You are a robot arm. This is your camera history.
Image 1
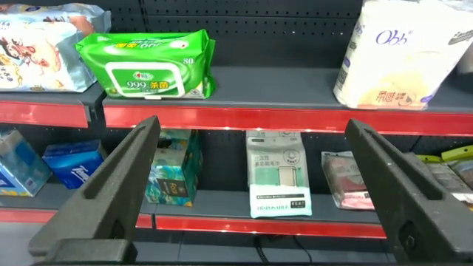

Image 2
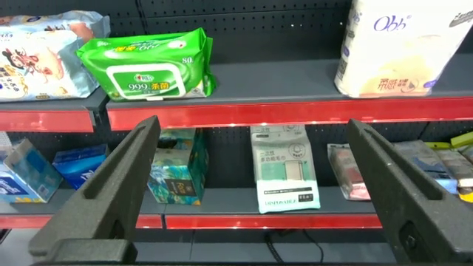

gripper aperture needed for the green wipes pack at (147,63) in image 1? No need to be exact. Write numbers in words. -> Four inches
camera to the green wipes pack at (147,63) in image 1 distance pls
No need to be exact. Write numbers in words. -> Fourteen inches
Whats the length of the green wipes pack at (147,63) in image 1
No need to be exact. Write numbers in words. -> Seven inches
